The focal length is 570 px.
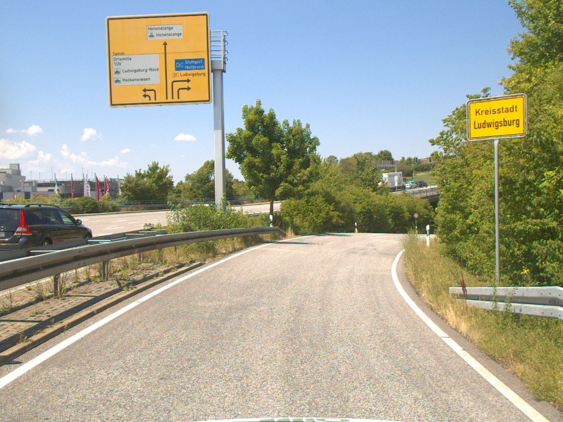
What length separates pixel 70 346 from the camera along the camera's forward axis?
608cm

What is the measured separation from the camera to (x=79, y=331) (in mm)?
6809

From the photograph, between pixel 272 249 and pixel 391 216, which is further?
pixel 391 216

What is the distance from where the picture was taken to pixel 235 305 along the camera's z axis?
8928 mm

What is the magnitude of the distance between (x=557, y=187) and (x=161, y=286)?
278 inches

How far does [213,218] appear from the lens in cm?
2138

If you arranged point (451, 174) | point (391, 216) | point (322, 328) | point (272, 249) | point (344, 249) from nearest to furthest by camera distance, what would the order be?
1. point (322, 328)
2. point (451, 174)
3. point (272, 249)
4. point (344, 249)
5. point (391, 216)

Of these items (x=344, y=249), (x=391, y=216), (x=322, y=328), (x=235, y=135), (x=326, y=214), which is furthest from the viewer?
(x=391, y=216)

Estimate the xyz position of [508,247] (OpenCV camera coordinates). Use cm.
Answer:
(389, 60, 979)

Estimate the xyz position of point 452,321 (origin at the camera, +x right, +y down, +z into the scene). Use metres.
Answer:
(2.43, 1.49, 8.10)

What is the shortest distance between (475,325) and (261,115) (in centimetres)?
2774

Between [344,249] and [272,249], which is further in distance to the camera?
[344,249]

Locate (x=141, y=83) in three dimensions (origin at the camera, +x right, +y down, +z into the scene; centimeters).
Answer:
(-574, -499, 2317)

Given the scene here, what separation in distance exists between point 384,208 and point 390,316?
50033mm

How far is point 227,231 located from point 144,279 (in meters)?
8.37

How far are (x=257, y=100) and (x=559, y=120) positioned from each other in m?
28.2

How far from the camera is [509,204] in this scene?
33.8 ft

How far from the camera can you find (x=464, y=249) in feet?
51.0

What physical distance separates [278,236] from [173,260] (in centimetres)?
1416

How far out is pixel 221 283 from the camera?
11464 millimetres

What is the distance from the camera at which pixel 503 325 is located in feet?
22.6

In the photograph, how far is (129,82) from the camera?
76.1 ft

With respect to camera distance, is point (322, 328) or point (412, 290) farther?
point (412, 290)
